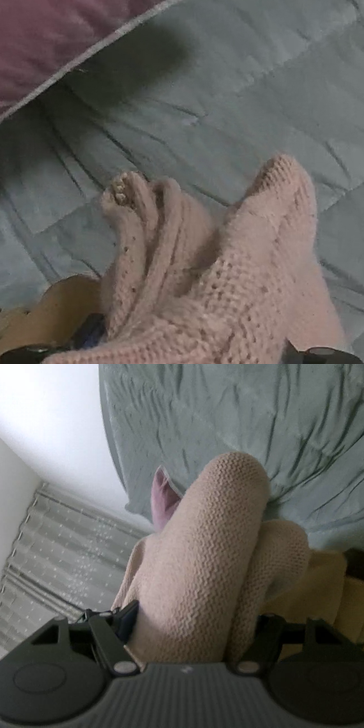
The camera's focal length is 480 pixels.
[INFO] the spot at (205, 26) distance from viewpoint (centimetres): 47.6
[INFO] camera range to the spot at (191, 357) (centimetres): 9.1
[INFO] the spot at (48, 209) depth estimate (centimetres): 43.5
